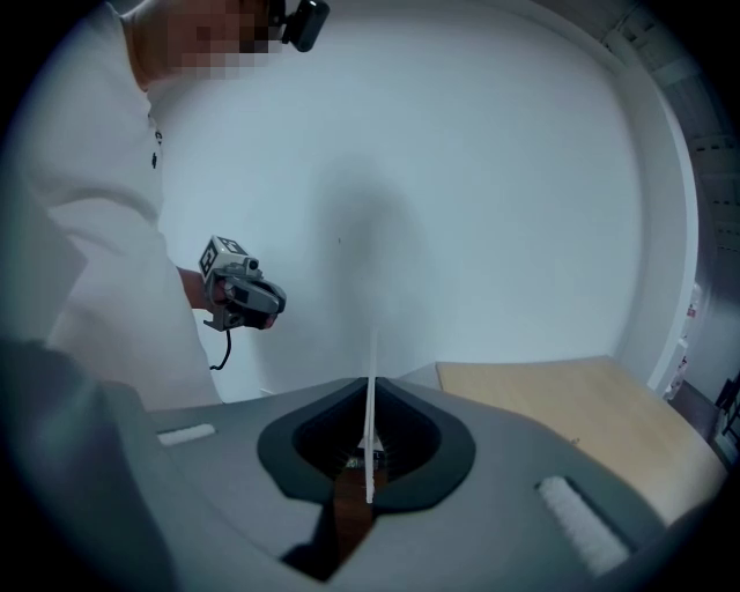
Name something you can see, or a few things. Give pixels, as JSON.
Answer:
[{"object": "card", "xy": [370, 380]}]

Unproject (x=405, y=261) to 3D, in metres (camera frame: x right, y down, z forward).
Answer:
(0.102, -0.095, 0.515)

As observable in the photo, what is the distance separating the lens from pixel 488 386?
0.439 meters

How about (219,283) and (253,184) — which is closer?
(219,283)

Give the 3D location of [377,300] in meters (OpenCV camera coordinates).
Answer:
(0.020, 0.022, 0.557)

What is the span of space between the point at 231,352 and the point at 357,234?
877 mm

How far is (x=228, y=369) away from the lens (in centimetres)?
79.1

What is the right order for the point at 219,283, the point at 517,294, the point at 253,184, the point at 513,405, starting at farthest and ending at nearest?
1. the point at 253,184
2. the point at 517,294
3. the point at 513,405
4. the point at 219,283

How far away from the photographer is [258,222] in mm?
573

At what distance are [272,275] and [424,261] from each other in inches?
21.50

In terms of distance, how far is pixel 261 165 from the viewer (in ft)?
1.710

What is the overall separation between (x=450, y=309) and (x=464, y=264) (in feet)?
0.481

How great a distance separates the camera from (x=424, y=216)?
476 millimetres

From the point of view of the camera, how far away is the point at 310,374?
2.214 ft

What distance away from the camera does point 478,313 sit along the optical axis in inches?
20.14

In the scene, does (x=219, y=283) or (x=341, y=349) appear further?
(x=341, y=349)

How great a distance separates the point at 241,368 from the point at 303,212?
85.0 cm

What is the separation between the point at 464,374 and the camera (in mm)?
504
